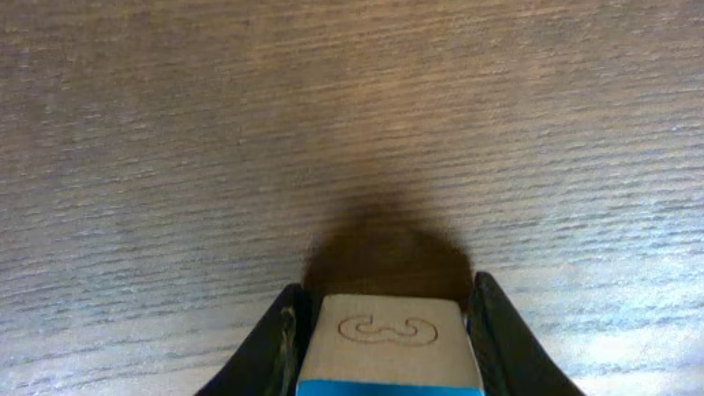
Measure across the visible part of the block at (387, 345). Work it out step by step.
True size ≈ 2.9 cm
Edges: (310, 345), (470, 345)
Size in pixels = 470 - 310 = 160 px
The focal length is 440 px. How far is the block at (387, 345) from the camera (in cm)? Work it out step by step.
Distance from the camera = focal length × true size / size in pixels = 440 × 2.9 / 160 = 8.0 cm
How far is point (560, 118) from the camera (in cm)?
9.6
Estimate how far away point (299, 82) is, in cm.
9.5
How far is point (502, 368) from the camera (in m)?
0.07
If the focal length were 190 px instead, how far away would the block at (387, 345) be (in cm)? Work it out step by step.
Distance from the camera = focal length × true size / size in pixels = 190 × 2.9 / 160 = 3.4 cm
